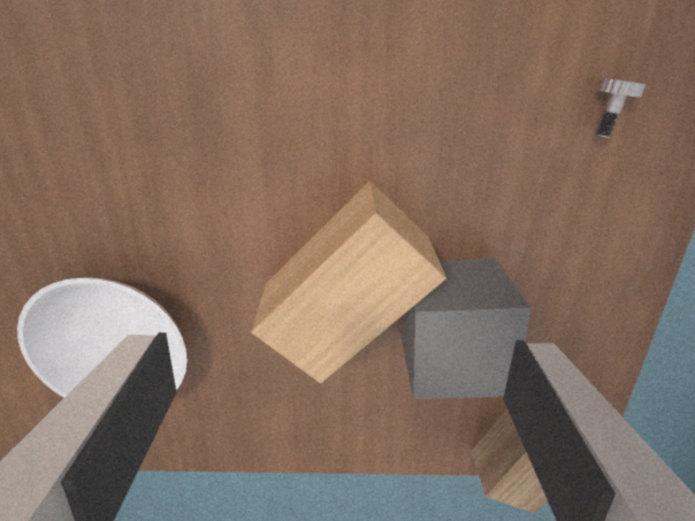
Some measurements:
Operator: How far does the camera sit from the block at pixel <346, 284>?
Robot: about 0.217 m
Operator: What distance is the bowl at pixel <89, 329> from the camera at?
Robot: about 0.285 m
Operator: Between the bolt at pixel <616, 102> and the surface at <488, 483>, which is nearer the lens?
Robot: the bolt at pixel <616, 102>
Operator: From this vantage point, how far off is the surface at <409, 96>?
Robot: about 0.230 m
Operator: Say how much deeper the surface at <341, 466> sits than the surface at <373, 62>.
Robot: about 0.125 m
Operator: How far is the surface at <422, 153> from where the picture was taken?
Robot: about 0.243 m
